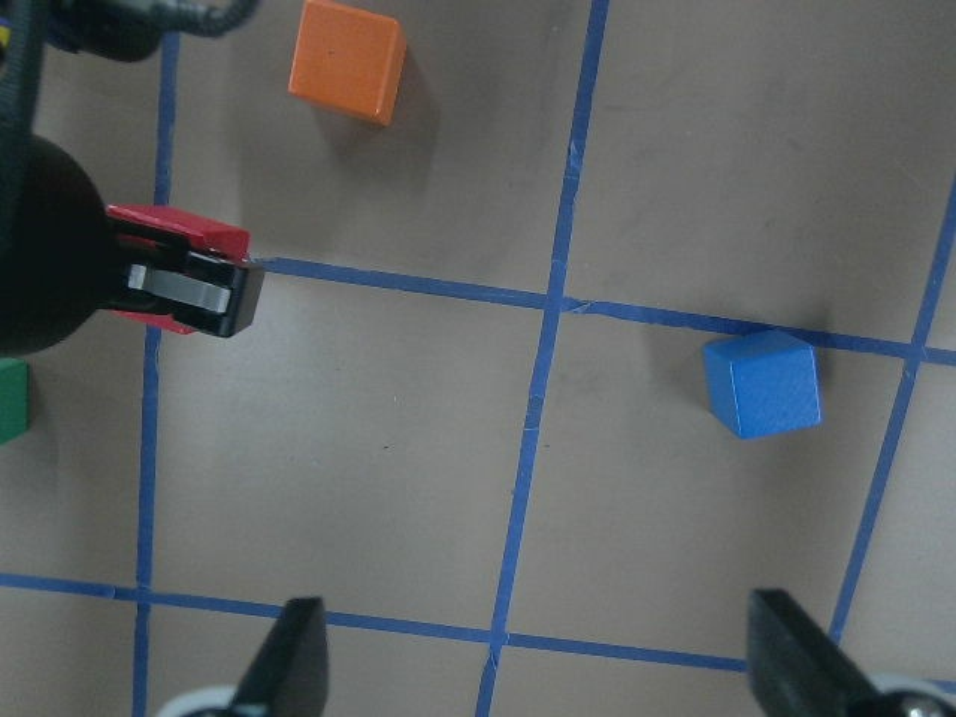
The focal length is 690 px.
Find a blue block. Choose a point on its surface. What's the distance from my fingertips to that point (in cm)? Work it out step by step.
Where the fingertips would meet: pixel (532, 608), depth ≈ 16.0 cm
Blue block: pixel (762, 374), depth ≈ 39.7 cm
Ahead = object depth - fingertip depth = 39.7 - 16.0 = 23.7 cm
Right of the fingertips ≈ 14.9 cm
Down from the fingertips ≈ -4.9 cm
Total distance = √(ahead² + right² + down²) = √(23.7² + 14.9² + (-4.9)²) = 28.4 cm
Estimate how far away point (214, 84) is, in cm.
40.7
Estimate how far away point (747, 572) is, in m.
0.479
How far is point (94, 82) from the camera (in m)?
0.406
